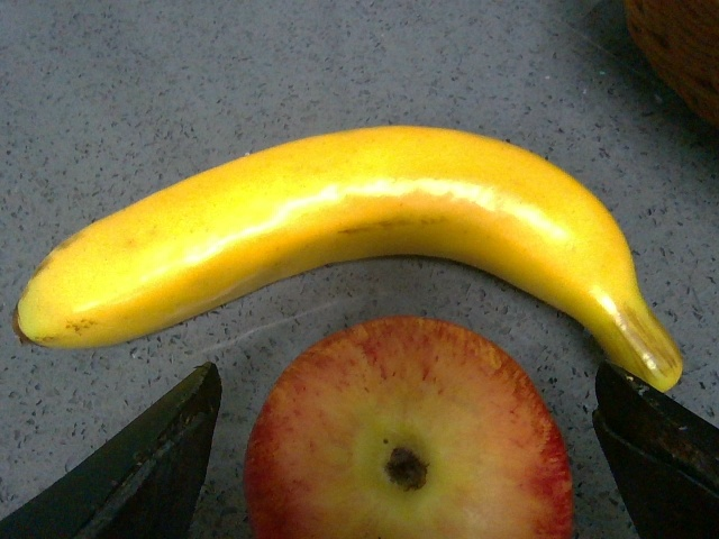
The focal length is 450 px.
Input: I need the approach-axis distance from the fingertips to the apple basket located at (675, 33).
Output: 11.3 centimeters.
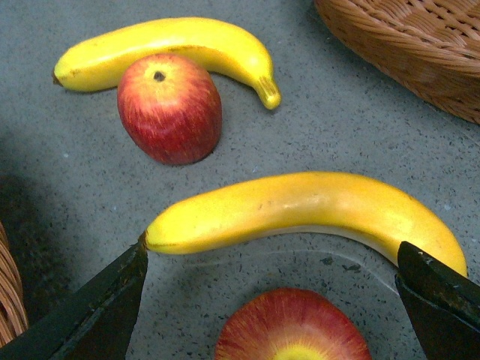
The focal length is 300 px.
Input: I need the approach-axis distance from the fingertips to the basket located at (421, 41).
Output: 13.1 centimeters.
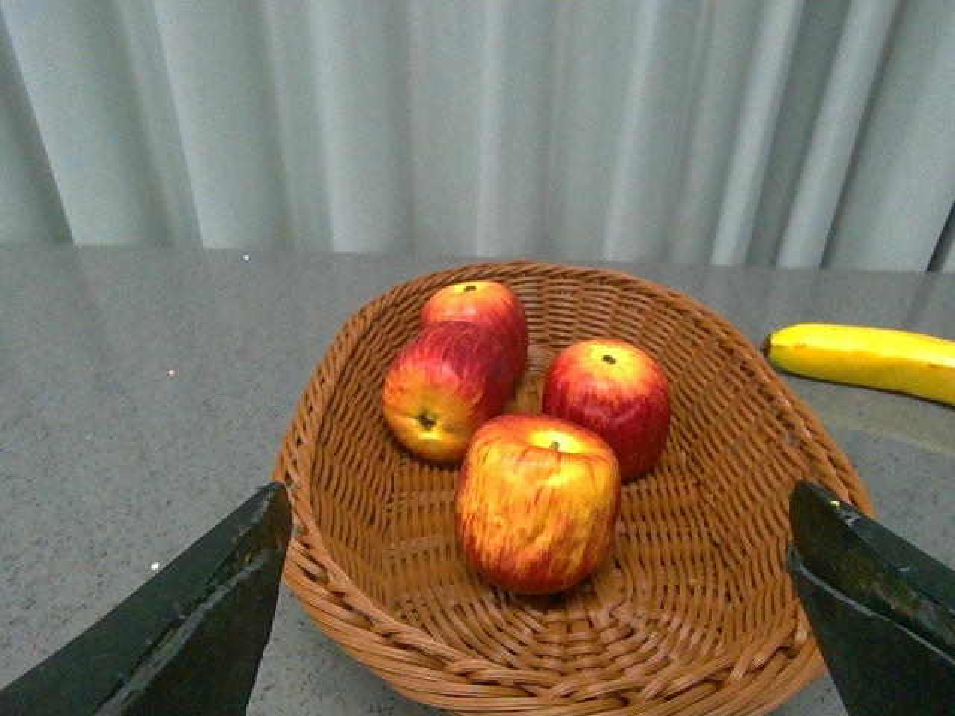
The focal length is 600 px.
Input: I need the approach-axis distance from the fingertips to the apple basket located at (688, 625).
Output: 7.7 centimeters.
